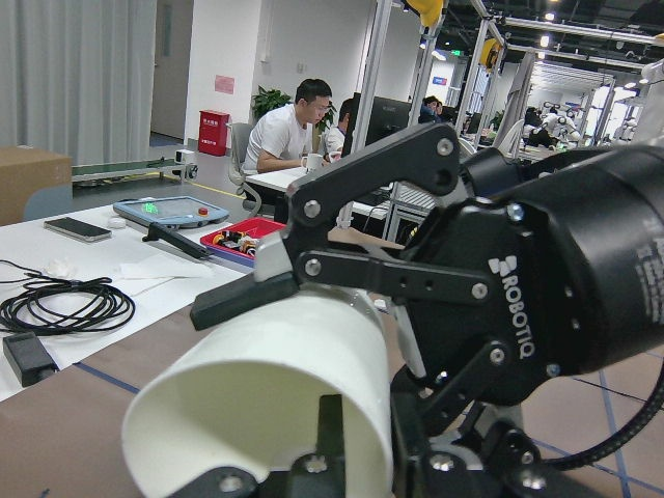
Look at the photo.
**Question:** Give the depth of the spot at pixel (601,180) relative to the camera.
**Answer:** 170 millimetres

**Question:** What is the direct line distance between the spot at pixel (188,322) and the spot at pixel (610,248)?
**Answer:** 745 millimetres

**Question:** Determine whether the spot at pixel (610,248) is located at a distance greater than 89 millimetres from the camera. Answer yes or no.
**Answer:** Yes

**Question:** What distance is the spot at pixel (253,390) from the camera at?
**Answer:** 174 millimetres

